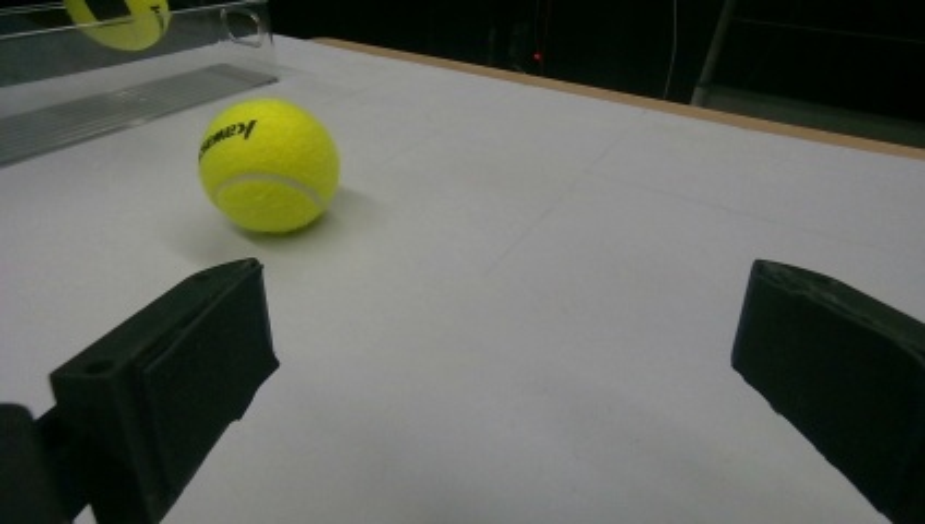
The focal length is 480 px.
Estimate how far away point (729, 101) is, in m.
1.479
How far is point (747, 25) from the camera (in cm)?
135.7
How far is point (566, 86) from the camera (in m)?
0.485
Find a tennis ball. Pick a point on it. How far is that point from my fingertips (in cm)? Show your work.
Where the fingertips would meet: pixel (499, 289), depth ~ 11.2 cm
Tennis ball: pixel (267, 149), depth ~ 21.0 cm
Forward = object depth - fingertip depth = 21.0 - 11.2 = 9.8 cm
Right of the fingertips ~ -9.5 cm
Down from the fingertips ~ -5.6 cm
Straight-line distance = sqrt(forward**2 + right**2 + down**2) = sqrt(9.8**2 + (-9.5)**2 + (-5.6)**2) = 14.8 cm
